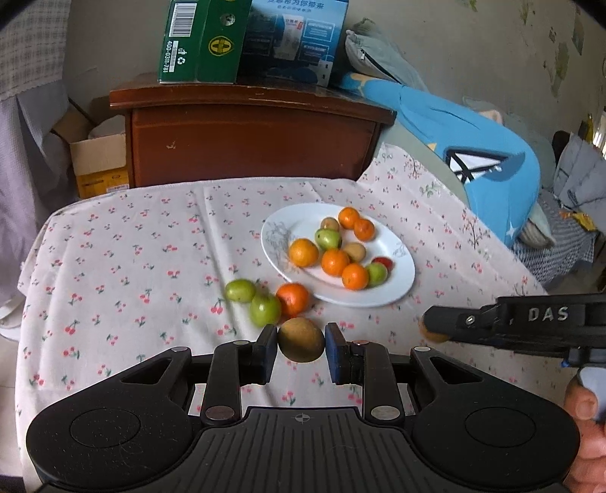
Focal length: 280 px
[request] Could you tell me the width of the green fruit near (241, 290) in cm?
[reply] 3.1cm, roughly.
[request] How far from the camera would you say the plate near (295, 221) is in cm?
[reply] Roughly 39.5cm from the viewpoint.
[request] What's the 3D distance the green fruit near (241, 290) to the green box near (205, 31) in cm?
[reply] About 34.7cm, straight-line.
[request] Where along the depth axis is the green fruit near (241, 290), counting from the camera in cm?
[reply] Approximately 26.7cm.
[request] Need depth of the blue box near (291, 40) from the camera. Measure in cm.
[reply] 50.4cm or so.
